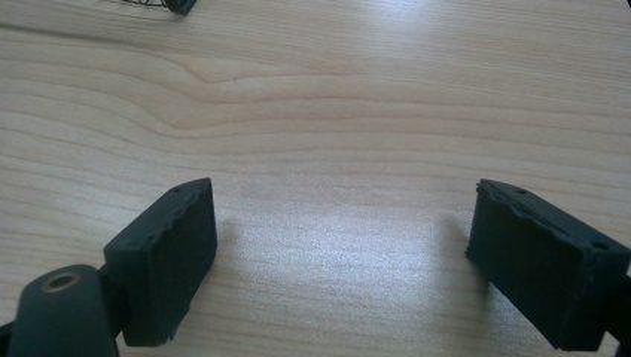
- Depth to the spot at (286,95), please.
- 134 millimetres.
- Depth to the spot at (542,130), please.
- 125 millimetres.
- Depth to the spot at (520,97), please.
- 133 millimetres.
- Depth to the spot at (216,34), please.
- 152 millimetres.
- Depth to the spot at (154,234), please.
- 64 millimetres.
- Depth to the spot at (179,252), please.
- 71 millimetres.
